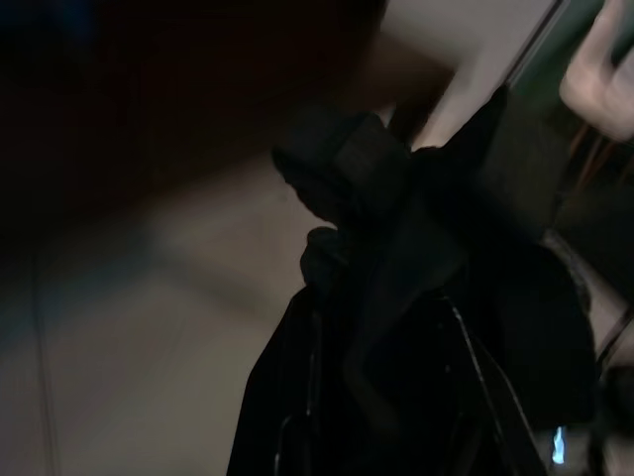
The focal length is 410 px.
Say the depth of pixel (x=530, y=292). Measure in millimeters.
90 mm.

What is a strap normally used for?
A strap is normally used to hold, fasten or carry something.

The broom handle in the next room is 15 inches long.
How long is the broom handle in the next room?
It is 15 inches long.

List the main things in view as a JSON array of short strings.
["dark folded object", "pale surface", "dark brown area", "small bright bluish light", "pale blurry shape in the top right corner"]

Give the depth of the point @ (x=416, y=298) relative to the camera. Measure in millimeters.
The point @ (x=416, y=298) sits about 87 mm away.

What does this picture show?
It is a dim, blurry view of a dark object with folds and straps or seams, in front of a pale surface.

